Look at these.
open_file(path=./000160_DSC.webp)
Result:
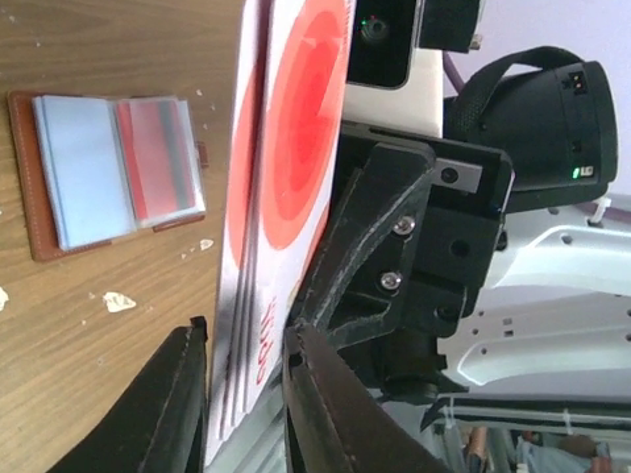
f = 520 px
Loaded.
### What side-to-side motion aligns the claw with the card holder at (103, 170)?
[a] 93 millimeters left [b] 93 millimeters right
[a]

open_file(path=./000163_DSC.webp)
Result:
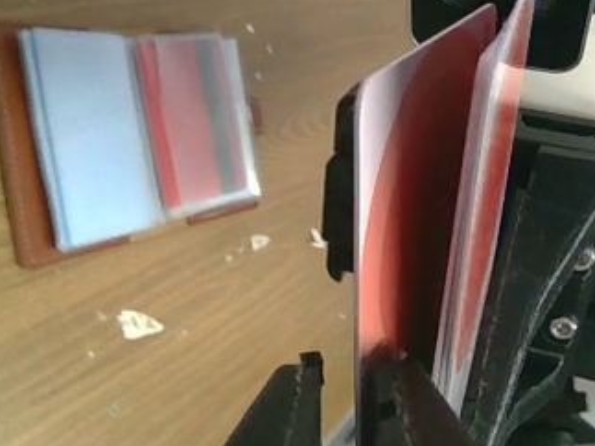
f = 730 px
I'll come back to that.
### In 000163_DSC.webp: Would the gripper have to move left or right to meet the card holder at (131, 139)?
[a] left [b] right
[a]

